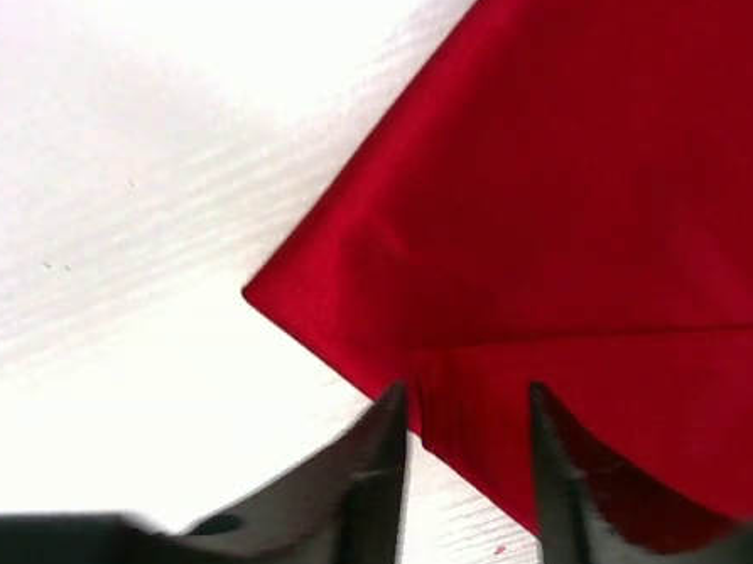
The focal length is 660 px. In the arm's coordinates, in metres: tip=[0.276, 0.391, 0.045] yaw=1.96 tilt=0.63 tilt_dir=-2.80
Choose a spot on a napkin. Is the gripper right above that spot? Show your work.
Napkin: pixel (696, 174)
Where the gripper would land: (461, 345)
Offset right in the image: about 0.059 m
Offset up in the image: about 0.045 m
Image right, in the arm's axes = (cos(yaw), sin(yaw)) = (cos(1.96), sin(1.96)) = (-0.379, 0.925)
Image up, in the arm's axes = (-sin(yaw), cos(yaw)) = (-0.925, -0.379)
Move = offset right * image right + offset up * image up = 0.059 * (-0.379, 0.925) + 0.045 * (-0.925, -0.379) = (-0.064, 0.038) m
Target = tip + move = (0.276, 0.391) + (-0.064, 0.038) = (0.212, 0.429) m
Length of the move = sqrt((-0.064)^2 + 0.038^2) = 0.074 m
Lined up (within 0.02 m)? 0.074 >= 0.02, so no
